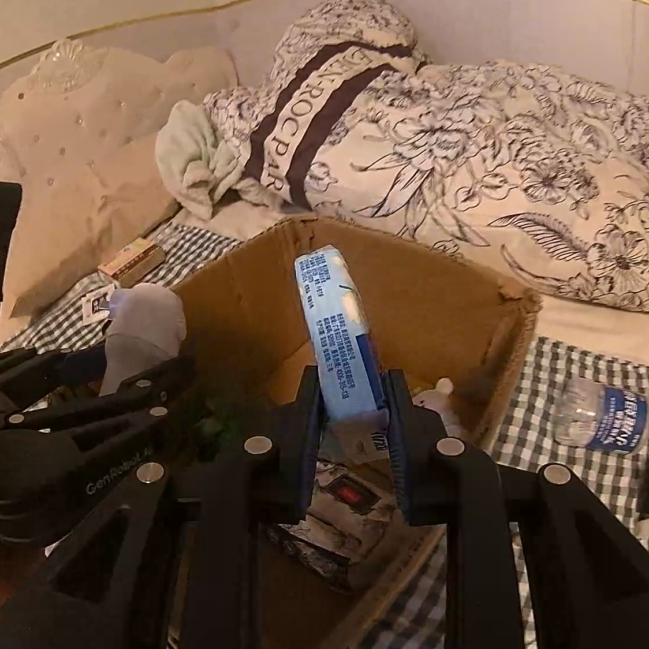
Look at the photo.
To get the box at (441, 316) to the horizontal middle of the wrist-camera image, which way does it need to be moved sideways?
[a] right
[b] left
b
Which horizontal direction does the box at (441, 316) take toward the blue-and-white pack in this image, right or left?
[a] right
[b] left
b
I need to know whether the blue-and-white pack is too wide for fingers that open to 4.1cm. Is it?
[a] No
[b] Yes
a
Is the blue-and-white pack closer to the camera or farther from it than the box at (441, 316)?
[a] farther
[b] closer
b
